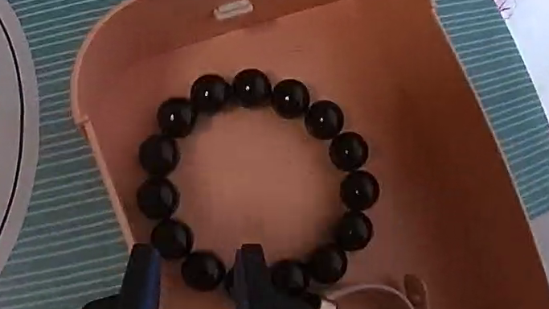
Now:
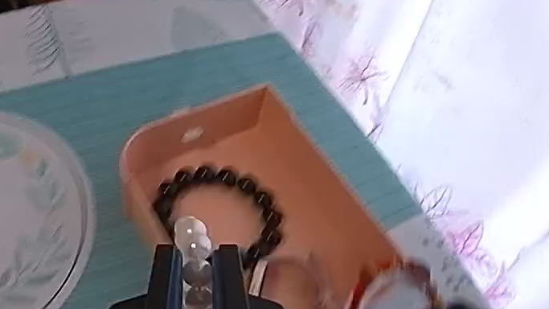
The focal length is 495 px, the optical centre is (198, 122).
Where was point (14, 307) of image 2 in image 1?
out of view
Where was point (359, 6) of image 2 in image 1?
out of view
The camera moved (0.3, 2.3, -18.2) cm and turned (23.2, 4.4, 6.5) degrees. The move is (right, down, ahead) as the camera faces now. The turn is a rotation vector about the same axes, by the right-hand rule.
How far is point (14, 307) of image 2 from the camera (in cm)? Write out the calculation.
Same point in image 1: out of view, so can't triangulate
Depth by eye ≈ 29.1 cm
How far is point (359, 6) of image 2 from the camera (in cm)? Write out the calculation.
Same point in image 1: out of view, so can't triangulate
Depth by eye ≈ 57.1 cm
